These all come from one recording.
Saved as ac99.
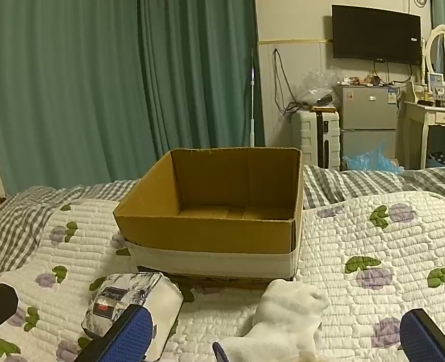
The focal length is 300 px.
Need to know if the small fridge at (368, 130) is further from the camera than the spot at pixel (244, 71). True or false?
false

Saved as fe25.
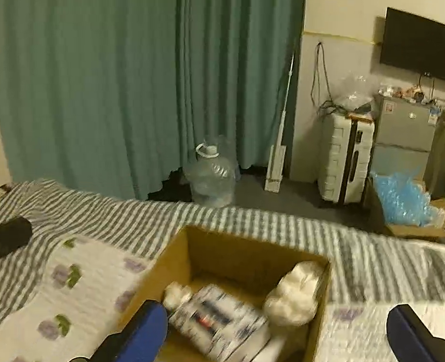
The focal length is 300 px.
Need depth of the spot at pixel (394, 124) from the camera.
153 cm

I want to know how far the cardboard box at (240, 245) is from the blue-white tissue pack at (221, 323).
11 cm

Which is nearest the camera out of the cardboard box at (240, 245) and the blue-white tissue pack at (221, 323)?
the blue-white tissue pack

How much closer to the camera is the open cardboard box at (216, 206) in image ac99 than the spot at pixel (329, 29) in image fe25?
123 cm

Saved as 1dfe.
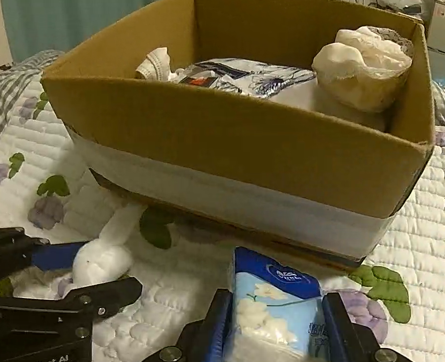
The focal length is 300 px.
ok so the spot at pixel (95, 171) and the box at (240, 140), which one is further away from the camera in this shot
the spot at pixel (95, 171)

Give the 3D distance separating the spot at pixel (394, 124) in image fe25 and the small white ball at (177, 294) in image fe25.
165 cm

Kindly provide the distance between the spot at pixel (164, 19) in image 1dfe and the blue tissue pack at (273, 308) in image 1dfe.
24 cm

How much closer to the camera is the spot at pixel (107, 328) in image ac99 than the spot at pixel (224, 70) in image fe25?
184 cm

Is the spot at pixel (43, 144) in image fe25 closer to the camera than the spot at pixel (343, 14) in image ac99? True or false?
true

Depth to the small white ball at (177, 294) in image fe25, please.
37 cm

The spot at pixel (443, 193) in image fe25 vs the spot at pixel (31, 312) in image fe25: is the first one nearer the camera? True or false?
false

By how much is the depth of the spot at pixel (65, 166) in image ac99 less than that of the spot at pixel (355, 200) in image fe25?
46 cm

